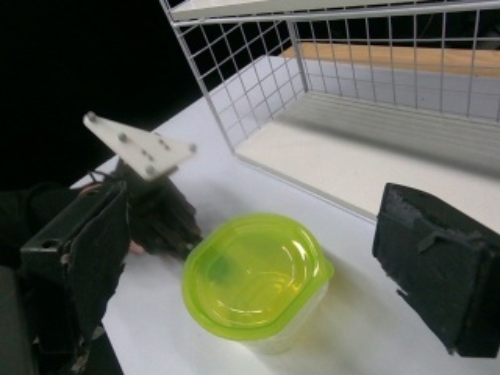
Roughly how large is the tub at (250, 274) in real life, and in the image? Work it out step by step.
Actual size ~ 9.9 cm
Edge pixels: (219, 336), (292, 219)
Apparent size = sqrt((292 - 219)**2 + (336 - 219)**2) = 138 px
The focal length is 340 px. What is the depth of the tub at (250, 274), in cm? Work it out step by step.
Depth = focal length * actual size / apparent size = 340 * 9.9 / 138 = 24.4 cm
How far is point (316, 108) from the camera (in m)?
0.454
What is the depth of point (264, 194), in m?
0.390
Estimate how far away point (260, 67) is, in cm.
66.5
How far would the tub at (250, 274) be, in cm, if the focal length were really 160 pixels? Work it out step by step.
Depth = focal length * actual size / apparent size = 160 * 9.9 / 138 = 11.5 cm
